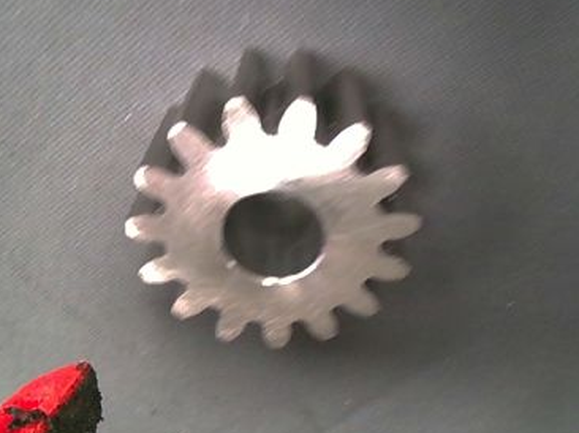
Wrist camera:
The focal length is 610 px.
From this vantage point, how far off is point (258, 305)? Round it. about 9 cm
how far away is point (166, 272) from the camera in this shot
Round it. about 9 cm
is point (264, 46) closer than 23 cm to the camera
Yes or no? yes
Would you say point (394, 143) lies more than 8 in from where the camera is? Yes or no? no
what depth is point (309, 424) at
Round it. about 14 cm
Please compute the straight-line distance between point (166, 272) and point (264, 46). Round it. about 4 cm
